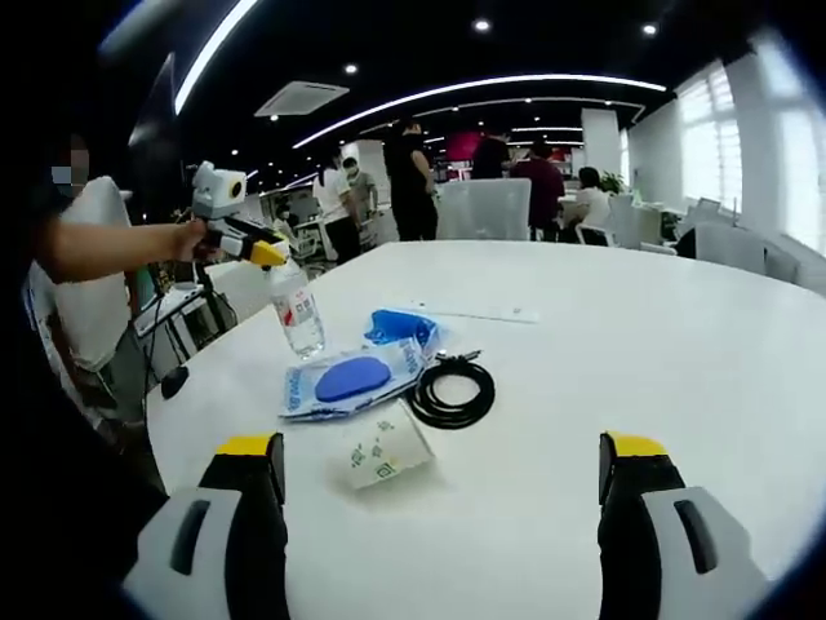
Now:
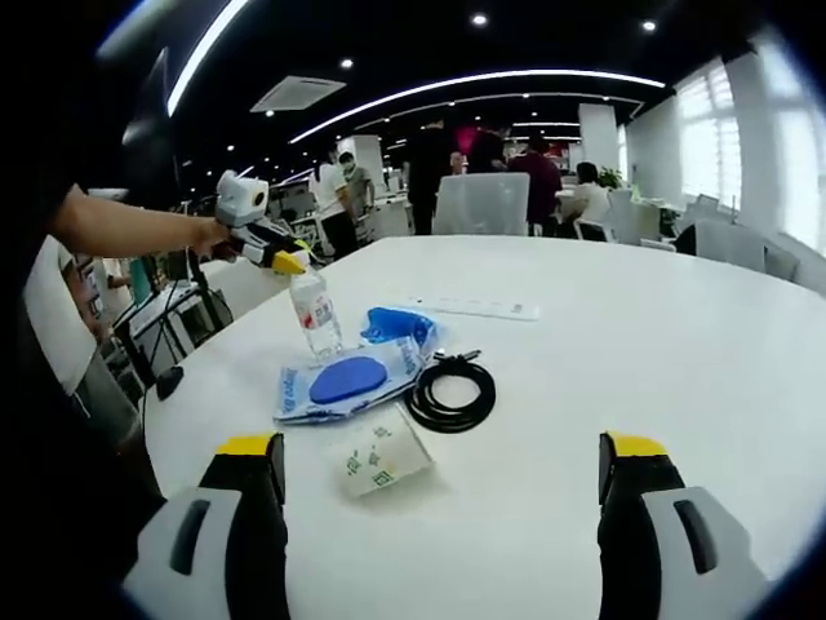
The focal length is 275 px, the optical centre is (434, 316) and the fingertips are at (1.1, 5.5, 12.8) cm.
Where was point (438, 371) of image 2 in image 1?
[439, 371]
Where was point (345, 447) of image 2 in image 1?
[349, 442]
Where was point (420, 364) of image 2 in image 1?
[422, 364]
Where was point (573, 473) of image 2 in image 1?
[572, 470]
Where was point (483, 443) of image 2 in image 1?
[483, 440]
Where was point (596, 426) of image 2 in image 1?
[596, 427]
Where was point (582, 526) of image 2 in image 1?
[582, 524]
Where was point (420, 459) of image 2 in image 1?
[421, 453]
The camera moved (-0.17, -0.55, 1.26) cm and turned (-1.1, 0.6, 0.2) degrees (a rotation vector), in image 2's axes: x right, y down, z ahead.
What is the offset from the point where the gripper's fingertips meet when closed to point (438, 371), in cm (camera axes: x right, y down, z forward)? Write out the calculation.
Same point in image 1: (439, 371)
Lens distortion: small
Corrected for the turn = (439, 371) rotated by (1.1, -0.6, -0.2) degrees = (436, 366)
Shift in y = 366 - 371 = -5 px, too small to triangulate
Depth ≈ 37.1 cm
Right of the camera = (x - centre x) * depth / focal length = (438 - 434) * 37.1 / 275 = 0.5 cm
Down from the camera = (y - centre y) * depth / focal length = (371 - 316) * 37.1 / 275 = 7.4 cm
Offset = (right, down, depth) - fingertips = (0.5, 7.4, 37.1) - (1.1, 5.5, 12.8) = (-0.6, 1.9, 24.3) cm
Between the fingers? no
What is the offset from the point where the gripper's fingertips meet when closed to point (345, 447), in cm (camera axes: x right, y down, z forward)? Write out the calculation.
Same point in image 1: (349, 442)
Lens distortion: too large to triangulate
Depth ≈ 21.9 cm
Right of the camera ≈ -8.1 cm
Down from the camera ≈ 11.9 cm
Offset = (right, down, depth) - fingertips = (-8.1, 11.9, 21.9) - (1.1, 5.5, 12.8) = (-9.2, 6.4, 9.1) cm
Between the fingers? no
